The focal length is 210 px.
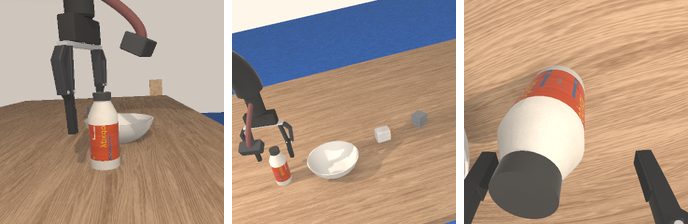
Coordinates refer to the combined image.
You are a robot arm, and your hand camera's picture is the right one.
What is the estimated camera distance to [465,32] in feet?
0.53

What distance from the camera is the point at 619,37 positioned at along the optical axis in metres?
0.16

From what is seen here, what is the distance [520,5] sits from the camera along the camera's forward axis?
0.500 ft

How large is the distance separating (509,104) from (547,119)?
0.365ft

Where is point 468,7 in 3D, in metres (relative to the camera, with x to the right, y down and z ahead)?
(-0.097, -0.095, 0.152)

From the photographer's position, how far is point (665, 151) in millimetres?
211

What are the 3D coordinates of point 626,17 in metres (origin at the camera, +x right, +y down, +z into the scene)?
(0.042, -0.078, 0.154)

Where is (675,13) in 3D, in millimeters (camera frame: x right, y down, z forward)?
(86, -84, 149)

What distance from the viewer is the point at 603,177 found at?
0.754 feet

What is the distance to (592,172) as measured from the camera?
0.745 ft

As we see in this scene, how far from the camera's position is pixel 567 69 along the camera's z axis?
0.558 ft

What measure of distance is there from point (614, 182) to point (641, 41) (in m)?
0.16

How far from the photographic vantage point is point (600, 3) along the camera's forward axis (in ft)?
0.49

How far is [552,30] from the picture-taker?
16.2 centimetres
